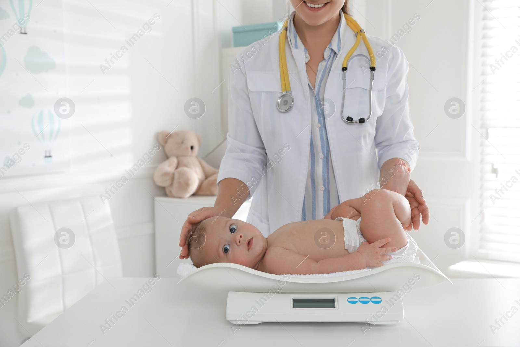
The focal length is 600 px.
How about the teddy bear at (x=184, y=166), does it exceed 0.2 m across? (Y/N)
Y.
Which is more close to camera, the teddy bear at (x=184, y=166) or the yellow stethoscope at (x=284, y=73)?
The yellow stethoscope.
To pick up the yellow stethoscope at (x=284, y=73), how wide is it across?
0.21 m.
